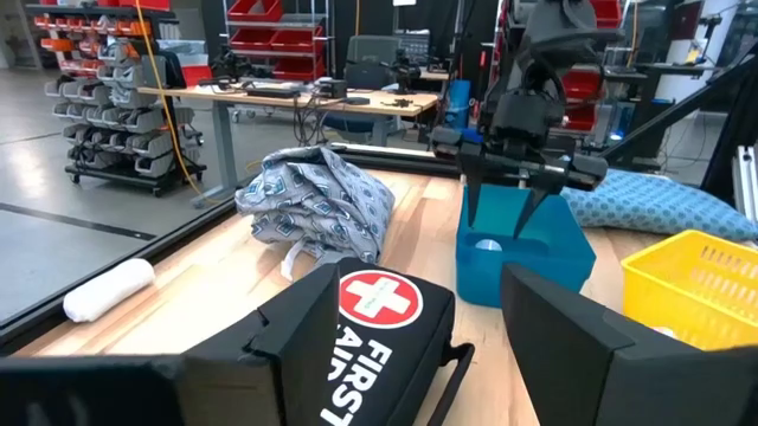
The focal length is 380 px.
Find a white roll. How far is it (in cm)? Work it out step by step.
Pixel: (101, 294)
Opposite edges: (100, 274), (116, 303)
Apparent span = sqrt((116 - 100)^2 + (303 - 274)^2) = 33 px
True span ≈ 3.2 cm
Distance = focal length * true span / apparent span = 380 * 3.2 / 33 = 36.8 cm
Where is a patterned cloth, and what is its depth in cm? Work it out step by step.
Pixel: (314, 200)
Opposite edges: (251, 182), (388, 223)
Apparent span = sqrt((388 - 251)^2 + (223 - 182)^2) = 143 px
True span ≈ 16.6 cm
Distance = focal length * true span / apparent span = 380 * 16.6 / 143 = 44.1 cm
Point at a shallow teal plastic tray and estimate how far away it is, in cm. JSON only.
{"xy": [551, 249], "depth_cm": 48.1}
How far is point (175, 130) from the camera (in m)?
2.70
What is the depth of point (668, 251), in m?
0.40
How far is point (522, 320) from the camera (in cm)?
9.1
